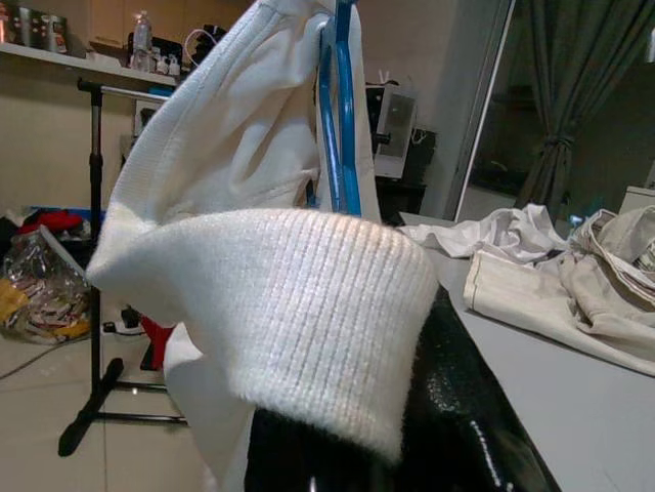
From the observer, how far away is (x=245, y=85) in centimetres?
14.7

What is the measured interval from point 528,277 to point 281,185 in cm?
58.1

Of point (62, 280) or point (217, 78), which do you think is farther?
point (62, 280)

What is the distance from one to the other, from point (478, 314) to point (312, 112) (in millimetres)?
421

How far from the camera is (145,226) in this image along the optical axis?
148 mm

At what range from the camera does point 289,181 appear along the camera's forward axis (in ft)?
0.535

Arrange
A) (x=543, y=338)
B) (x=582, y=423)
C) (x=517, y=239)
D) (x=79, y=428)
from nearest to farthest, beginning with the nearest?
(x=582, y=423) < (x=543, y=338) < (x=517, y=239) < (x=79, y=428)

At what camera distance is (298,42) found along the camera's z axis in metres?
0.144

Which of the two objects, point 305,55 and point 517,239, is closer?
point 305,55

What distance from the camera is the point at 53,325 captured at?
1.344m

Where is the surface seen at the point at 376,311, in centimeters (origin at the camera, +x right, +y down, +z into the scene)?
(0.6, 0.9, 5.5)

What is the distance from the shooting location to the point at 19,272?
1.432m

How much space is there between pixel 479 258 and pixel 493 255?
0.066m

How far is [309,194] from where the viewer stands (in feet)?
0.546

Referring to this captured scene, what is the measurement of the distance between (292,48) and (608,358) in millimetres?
473

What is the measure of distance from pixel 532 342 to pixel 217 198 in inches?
16.52

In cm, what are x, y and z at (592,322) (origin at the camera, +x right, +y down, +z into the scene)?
(31.4, 9.7, 49.0)

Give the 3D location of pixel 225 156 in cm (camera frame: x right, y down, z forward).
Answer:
(-3.9, -3.2, 15.9)

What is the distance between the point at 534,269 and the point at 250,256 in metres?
0.731

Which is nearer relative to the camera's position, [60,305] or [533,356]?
[533,356]

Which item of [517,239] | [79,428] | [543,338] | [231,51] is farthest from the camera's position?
[79,428]

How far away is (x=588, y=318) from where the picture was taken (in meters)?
0.501

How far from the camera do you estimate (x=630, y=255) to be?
62.0cm
